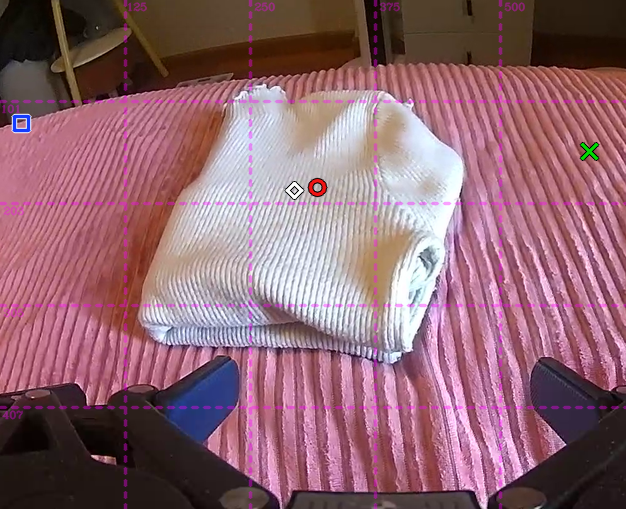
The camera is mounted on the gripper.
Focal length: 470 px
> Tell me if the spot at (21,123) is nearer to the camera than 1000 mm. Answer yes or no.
yes
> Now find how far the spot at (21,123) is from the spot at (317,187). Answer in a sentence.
The distance from the spot at (317,187) to the spot at (21,123) is 650 mm.
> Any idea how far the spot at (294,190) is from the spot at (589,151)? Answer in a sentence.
The spot at (294,190) and the spot at (589,151) sit about 271 mm from each other.
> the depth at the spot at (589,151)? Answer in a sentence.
From the lens, the spot at (589,151) is about 371 mm away.
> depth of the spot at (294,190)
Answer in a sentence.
From where the picture was taken, the spot at (294,190) is about 337 mm away.
